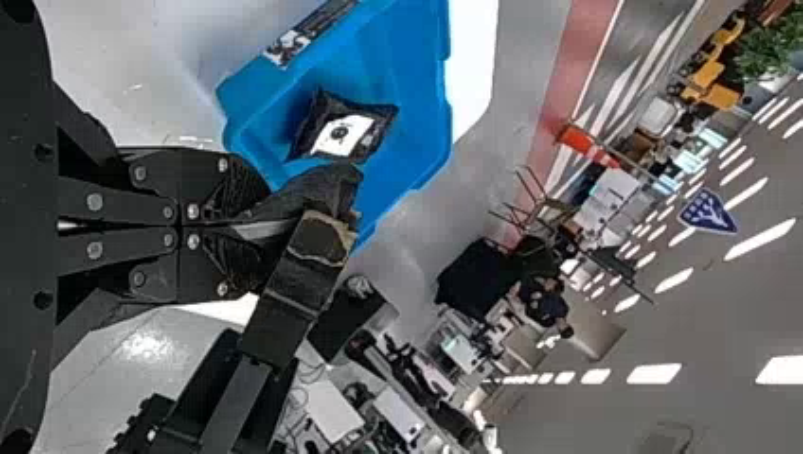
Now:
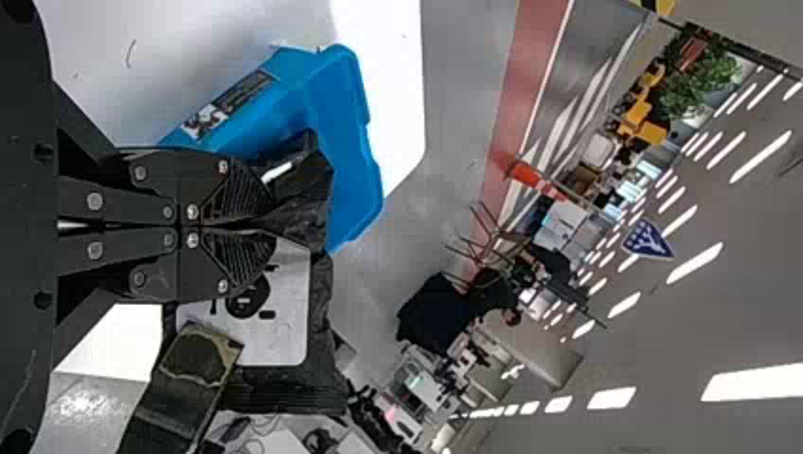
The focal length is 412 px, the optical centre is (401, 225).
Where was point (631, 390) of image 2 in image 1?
[676, 367]
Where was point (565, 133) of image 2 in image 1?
[622, 96]
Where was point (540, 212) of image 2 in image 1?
[588, 182]
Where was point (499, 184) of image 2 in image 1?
[548, 149]
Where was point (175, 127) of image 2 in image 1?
[257, 54]
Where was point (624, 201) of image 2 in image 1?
[680, 172]
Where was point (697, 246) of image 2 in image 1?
[765, 222]
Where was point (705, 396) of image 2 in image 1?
[760, 378]
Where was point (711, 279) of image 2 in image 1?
[777, 257]
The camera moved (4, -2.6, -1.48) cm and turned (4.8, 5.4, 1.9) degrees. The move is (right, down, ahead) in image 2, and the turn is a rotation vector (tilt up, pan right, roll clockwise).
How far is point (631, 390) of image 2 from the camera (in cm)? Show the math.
In image 1: (676, 367)
Lens distortion: small
Corrected for the turn = (676, 367) rotated by (-4.8, -5.4, -1.9) degrees = (635, 389)
Shift in x = 635 - 631 = 4 px, too small to triangulate
Depth by eye: about 491.7 cm
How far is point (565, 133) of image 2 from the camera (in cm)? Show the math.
In image 1: (622, 96)
Lens distortion: small
Corrected for the turn = (622, 96) rotated by (-4.8, -5.4, -1.9) degrees = (567, 132)
Shift in x = 567 - 565 = 2 px, too small to triangulate
Depth by eye: about 620.4 cm
